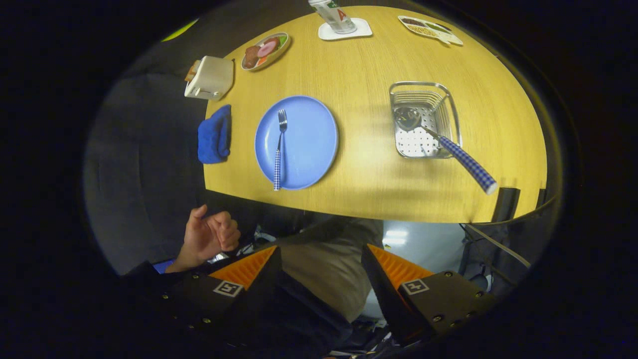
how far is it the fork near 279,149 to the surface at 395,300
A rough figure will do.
34 cm or so.
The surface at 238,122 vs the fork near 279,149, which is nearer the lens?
The nearer one is the fork near 279,149.
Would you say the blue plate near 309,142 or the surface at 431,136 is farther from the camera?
That would be the blue plate near 309,142.
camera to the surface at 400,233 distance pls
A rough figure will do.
Looks like 91 cm.
